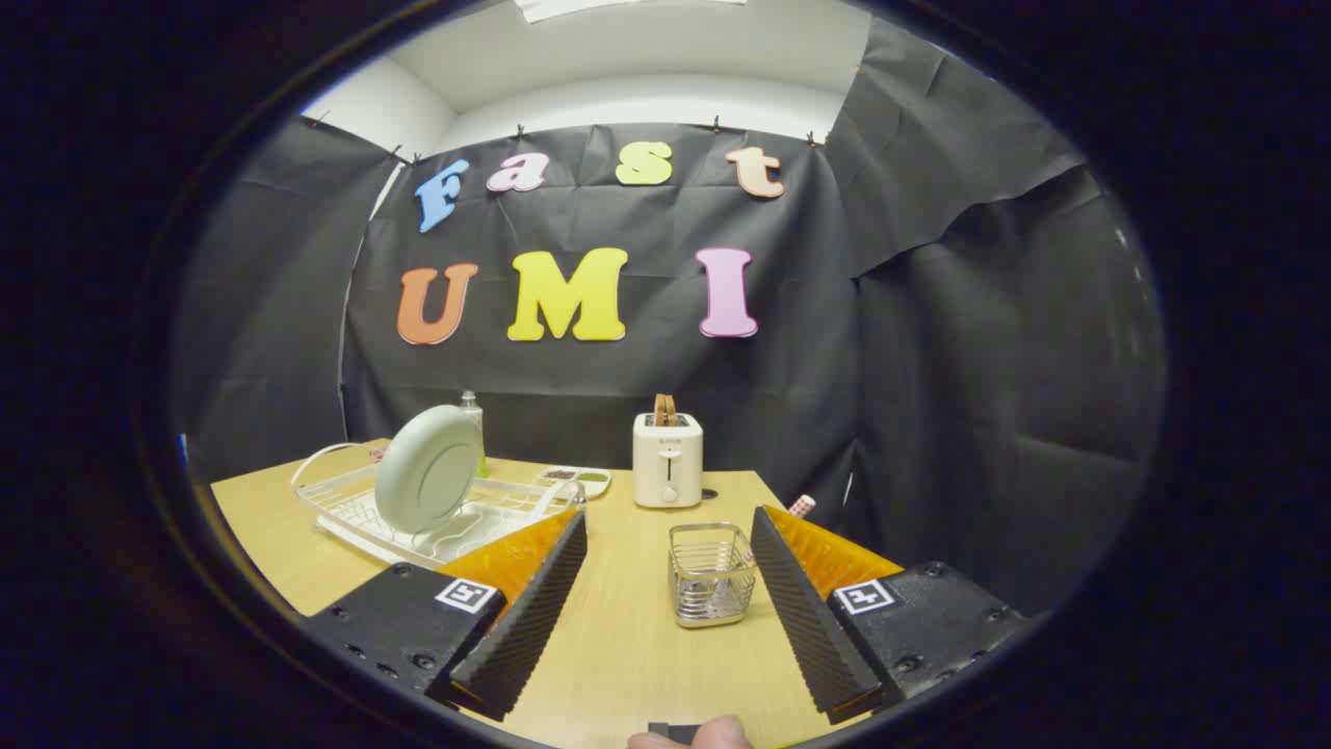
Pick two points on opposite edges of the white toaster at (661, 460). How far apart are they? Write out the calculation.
Real size ≈ 11.7 cm
Opposite edges: (633, 460), (702, 460)
Apparent size = 702 - 633 = 69 px
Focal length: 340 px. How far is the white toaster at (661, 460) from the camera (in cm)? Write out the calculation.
Distance = focal length · real size / apparent size = 340 · 11.7 / 69 = 57.7 cm
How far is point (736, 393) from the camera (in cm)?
95.0
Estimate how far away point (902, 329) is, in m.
0.723
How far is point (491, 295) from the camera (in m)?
0.885
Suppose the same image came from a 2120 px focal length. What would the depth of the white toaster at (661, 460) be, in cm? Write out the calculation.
Distance = focal length · real size / apparent size = 2120 · 11.7 / 69 = 359.5 cm
